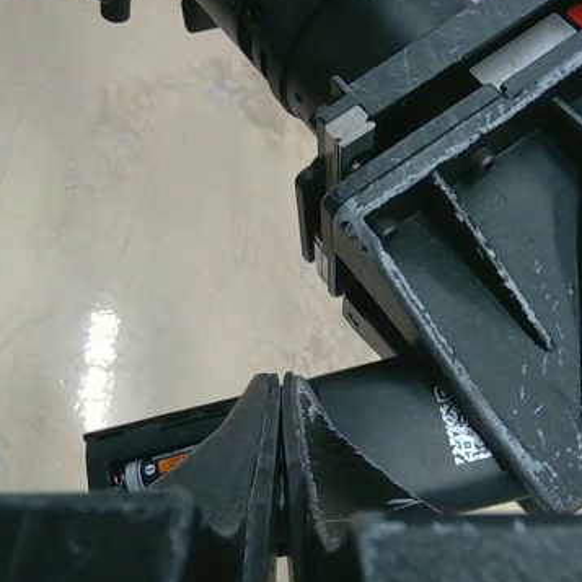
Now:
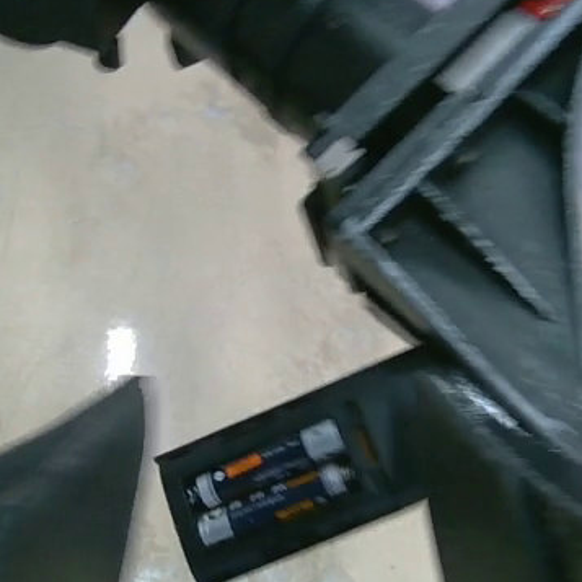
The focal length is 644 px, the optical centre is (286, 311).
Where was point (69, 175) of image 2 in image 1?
[66, 138]
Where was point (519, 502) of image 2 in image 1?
on the gripper
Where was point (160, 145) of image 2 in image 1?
[164, 119]
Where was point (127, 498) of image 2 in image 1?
on the gripper
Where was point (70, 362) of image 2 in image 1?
[50, 331]
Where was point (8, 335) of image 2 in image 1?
out of view
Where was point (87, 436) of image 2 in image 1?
on the gripper
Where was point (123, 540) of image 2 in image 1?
on the gripper
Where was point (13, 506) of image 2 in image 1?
on the gripper
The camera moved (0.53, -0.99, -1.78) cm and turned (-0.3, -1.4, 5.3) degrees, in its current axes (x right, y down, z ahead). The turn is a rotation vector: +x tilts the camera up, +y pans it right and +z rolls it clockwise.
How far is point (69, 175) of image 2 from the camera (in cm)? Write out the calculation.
Same point in image 1: (66, 138)
Lens distortion: small
With the camera's turn undone = (66, 138) rotated by (0.3, 1.4, -5.3) degrees = (68, 156)
Parallax in y = 156 - 175 = -19 px
Pixels from centre = 156 - 311 = -155 px
Depth = (focal length * move down - pixels from centre * move ahead) / parallax = (644 * (-0.99) - (-155) * (-1.78)) / (-19) = (-637.56 - 275.9) / (-19) = -913.46 / (-19) = 48.1 cm
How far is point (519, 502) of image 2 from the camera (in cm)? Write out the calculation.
Same point in image 1: it moves with the camera, so can't triangulate
Depth: about 8.3 cm
